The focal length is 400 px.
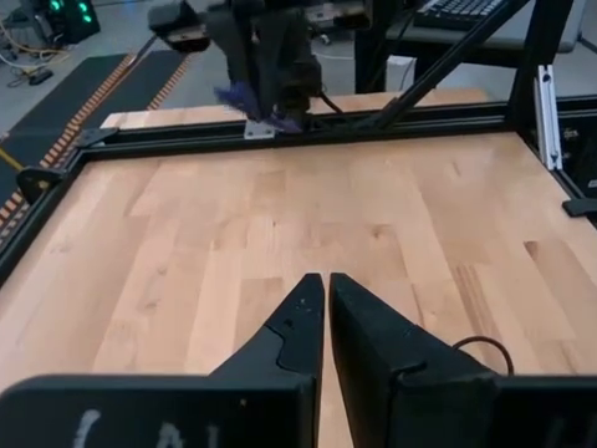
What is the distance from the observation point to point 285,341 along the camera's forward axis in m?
0.07

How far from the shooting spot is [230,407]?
3.4 centimetres

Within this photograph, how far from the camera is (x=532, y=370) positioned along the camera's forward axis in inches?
14.21

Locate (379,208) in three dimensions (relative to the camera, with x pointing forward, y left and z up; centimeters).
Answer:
(54.0, -10.8, 2.1)

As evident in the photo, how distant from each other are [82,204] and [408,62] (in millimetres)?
756

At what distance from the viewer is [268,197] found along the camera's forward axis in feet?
1.89

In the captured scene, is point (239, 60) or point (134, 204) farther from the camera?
point (134, 204)

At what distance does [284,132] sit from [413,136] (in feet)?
0.70

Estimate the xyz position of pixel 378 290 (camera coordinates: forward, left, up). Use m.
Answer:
(0.438, -0.087, -0.072)

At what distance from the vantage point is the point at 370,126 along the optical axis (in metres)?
0.66

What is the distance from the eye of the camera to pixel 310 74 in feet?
1.98

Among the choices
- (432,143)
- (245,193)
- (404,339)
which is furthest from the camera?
(432,143)

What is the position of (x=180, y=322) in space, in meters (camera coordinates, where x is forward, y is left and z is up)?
(0.424, 0.125, -0.105)

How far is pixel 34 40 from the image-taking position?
385.0 centimetres

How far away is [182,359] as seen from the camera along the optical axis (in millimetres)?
392

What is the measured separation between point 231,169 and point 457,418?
0.62 m

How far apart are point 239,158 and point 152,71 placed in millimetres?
2983

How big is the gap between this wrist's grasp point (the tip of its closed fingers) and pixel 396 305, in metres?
0.33

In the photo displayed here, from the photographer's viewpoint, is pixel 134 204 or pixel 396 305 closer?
pixel 396 305

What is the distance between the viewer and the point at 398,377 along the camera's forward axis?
0.06 metres

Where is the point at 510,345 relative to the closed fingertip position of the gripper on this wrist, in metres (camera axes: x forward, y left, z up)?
(0.271, -0.192, -0.094)

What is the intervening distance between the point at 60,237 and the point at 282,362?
57.9 cm

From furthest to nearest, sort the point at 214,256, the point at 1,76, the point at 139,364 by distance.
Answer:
1. the point at 1,76
2. the point at 214,256
3. the point at 139,364

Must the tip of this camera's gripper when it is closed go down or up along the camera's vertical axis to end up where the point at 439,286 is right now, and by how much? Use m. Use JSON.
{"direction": "down", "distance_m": 0.048}

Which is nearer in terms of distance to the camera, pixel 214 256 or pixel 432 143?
pixel 214 256

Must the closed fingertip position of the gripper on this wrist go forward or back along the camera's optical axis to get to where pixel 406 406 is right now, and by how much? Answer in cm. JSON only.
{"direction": "back", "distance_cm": 5.7}

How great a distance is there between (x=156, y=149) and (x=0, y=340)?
367 millimetres
